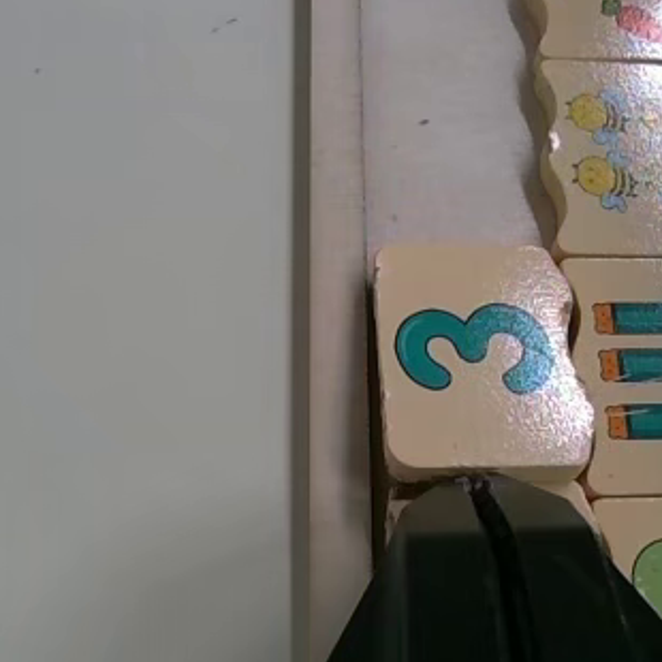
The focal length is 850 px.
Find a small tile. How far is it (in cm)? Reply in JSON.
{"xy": [485, 396], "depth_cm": 11.1}
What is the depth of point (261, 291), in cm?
12.2
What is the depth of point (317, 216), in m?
0.12
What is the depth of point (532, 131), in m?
0.13
